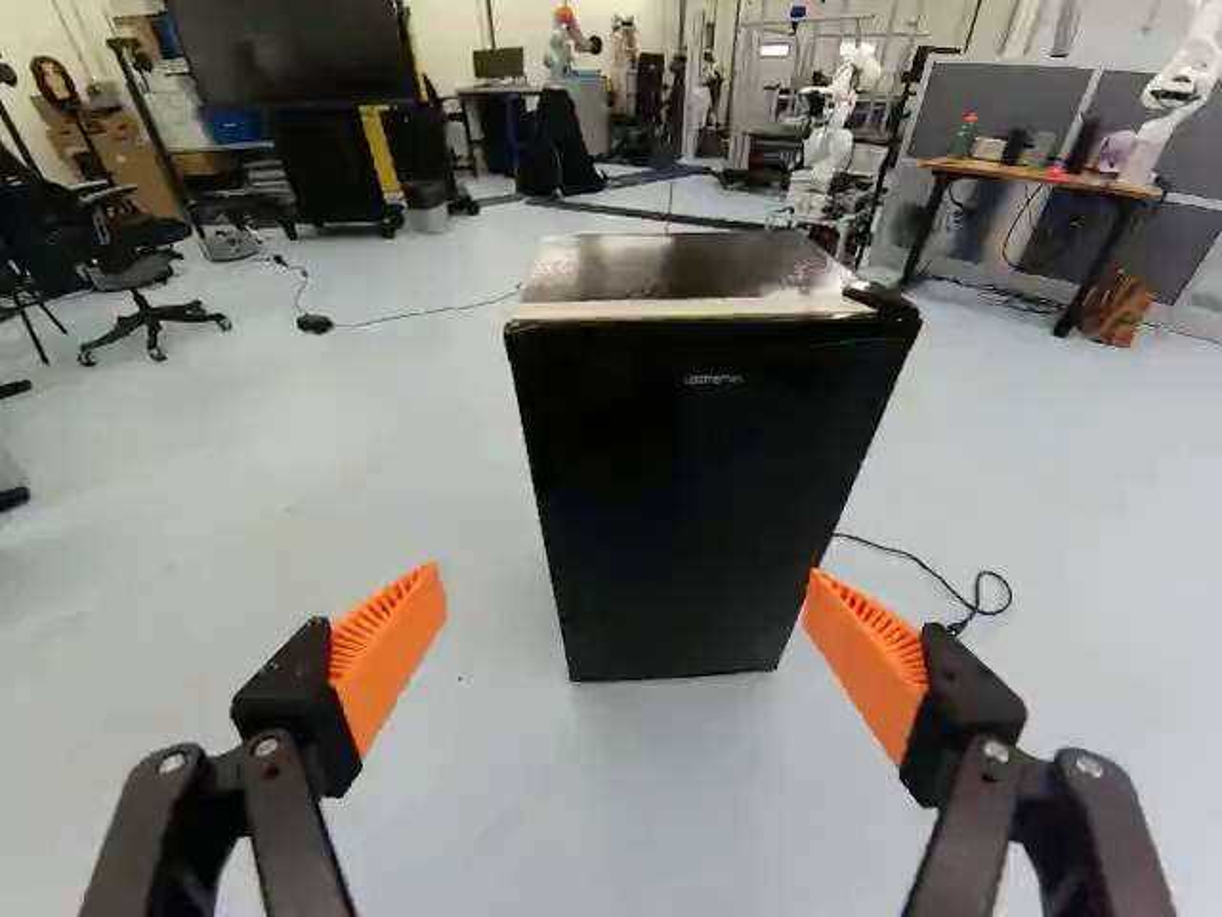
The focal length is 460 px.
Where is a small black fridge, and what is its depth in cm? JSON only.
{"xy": [699, 486], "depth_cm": 65.4}
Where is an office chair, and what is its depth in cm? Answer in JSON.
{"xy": [140, 268], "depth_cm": 207.0}
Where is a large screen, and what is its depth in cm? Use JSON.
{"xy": [296, 54], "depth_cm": 298.5}
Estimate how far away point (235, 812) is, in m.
0.10
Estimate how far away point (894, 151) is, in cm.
292.1
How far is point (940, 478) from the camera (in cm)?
156.7
